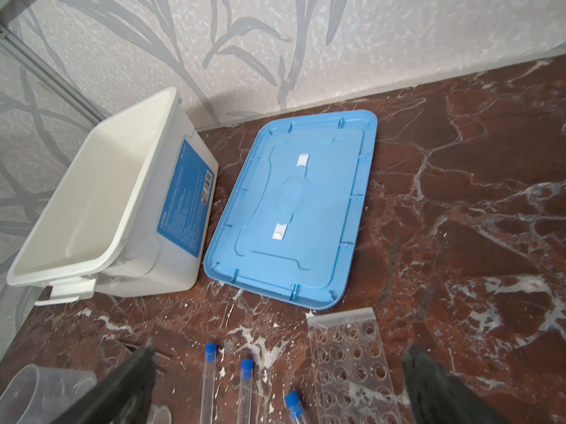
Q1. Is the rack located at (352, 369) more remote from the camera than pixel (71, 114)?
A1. no

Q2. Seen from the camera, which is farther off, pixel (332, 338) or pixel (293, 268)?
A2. pixel (293, 268)

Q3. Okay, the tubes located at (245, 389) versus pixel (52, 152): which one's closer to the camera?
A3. tubes located at (245, 389)

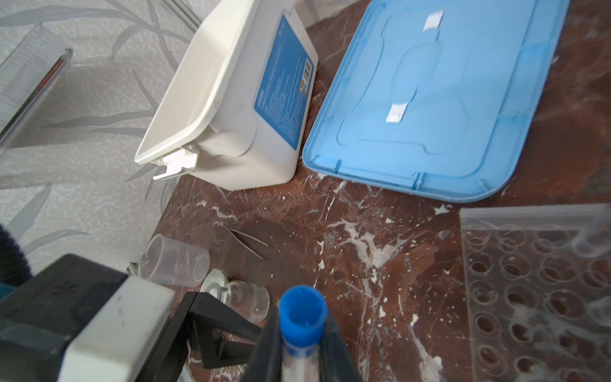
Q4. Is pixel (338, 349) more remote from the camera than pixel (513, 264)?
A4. no

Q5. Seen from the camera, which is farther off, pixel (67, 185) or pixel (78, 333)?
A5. pixel (67, 185)

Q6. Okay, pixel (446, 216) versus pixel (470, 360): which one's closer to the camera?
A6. pixel (470, 360)

